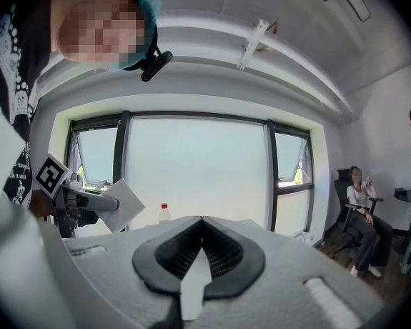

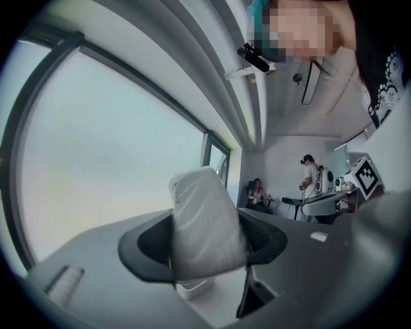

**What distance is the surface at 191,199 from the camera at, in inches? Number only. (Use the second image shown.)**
4

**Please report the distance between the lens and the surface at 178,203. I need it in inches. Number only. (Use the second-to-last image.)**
41

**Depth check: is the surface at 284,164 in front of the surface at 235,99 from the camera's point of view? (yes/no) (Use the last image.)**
no

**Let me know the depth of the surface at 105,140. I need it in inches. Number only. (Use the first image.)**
36

